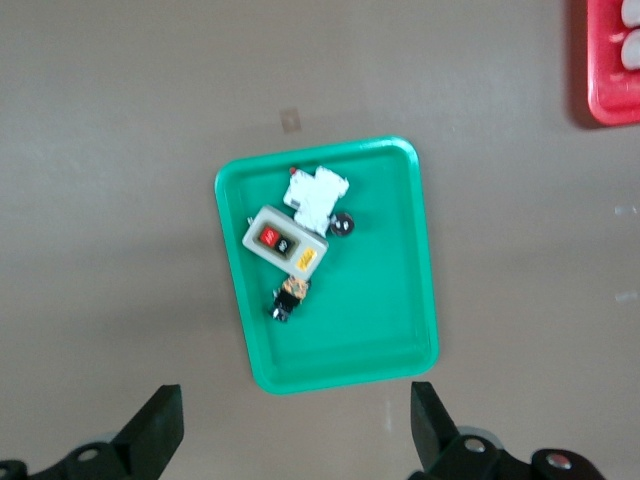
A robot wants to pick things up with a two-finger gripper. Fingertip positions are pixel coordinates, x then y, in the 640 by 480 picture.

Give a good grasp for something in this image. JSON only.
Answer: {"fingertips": [[322, 228], [358, 214]]}

